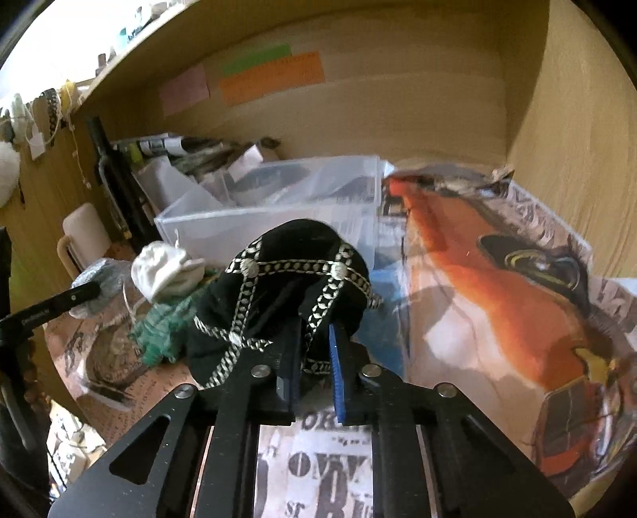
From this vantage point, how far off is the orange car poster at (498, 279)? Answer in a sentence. I'd estimate 0.179 m.
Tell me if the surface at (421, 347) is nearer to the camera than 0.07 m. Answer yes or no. no
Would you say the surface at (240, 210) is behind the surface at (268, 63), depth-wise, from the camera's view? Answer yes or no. no
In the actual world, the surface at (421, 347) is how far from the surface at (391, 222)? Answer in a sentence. It's about 0.189 m.
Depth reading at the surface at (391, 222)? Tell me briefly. Maybe 0.300 m.
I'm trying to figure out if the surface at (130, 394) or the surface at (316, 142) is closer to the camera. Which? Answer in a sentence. The surface at (130, 394) sits closer.
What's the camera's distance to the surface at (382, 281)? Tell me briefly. About 0.216 m.
